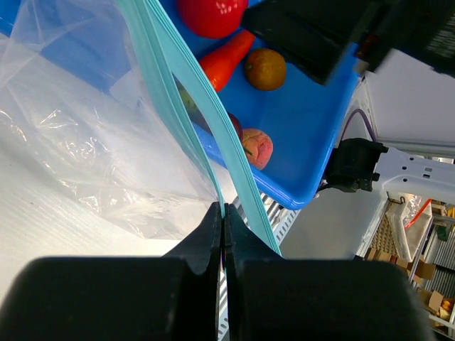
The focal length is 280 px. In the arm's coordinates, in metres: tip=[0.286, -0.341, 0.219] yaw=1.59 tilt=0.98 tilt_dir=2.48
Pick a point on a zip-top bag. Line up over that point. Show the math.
Zip-top bag: at (86, 142)
Going straight down, the gripper lands at: (97, 166)
Gap right in the picture ≈ -0.010 m
Gap up in the picture ≈ 0.026 m
Picture right, in the arm's axes = (cos(yaw), sin(yaw)) = (cos(1.59), sin(1.59)) = (-0.019, 1.000)
Picture up, in the arm's axes = (-sin(yaw), cos(yaw)) = (-1.000, -0.019)
Move = gap right * picture right + gap up * picture up = -0.010 * (-0.019, 1.000) + 0.026 * (-1.000, -0.019) = (-0.026, -0.010) m
Target = tip + move = (0.286, -0.341) + (-0.026, -0.010) = (0.260, -0.351) m
Length of the move = sqrt((-0.026)^2 + (-0.010)^2) = 0.028 m
Lined up before moving (within 0.02 m)? 0.028 >= 0.02, so no
